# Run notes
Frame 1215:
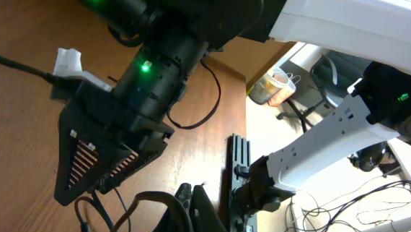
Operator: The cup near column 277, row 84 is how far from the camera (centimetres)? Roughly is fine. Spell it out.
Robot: two hundred thirty-two centimetres
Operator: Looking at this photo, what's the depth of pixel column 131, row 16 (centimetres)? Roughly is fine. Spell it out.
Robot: nineteen centimetres
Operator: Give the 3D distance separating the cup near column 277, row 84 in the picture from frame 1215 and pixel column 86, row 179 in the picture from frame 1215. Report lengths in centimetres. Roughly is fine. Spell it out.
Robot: two hundred thirty-one centimetres
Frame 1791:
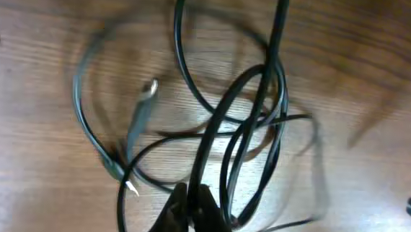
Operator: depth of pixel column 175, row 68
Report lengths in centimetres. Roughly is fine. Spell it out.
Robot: twelve centimetres
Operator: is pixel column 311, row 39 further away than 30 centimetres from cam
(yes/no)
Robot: no
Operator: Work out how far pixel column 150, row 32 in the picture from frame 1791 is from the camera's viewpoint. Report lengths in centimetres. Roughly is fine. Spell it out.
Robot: eleven centimetres
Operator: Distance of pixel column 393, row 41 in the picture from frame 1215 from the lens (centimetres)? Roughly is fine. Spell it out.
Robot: twenty-two centimetres
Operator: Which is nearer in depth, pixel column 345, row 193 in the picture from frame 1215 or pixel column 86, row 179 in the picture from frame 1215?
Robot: pixel column 86, row 179 in the picture from frame 1215
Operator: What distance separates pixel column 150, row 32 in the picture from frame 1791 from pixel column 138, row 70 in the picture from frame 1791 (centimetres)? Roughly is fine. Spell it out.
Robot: two centimetres
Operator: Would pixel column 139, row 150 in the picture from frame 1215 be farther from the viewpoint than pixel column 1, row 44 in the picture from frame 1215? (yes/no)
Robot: no
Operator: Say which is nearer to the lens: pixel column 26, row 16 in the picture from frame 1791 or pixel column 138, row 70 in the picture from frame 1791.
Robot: pixel column 26, row 16 in the picture from frame 1791
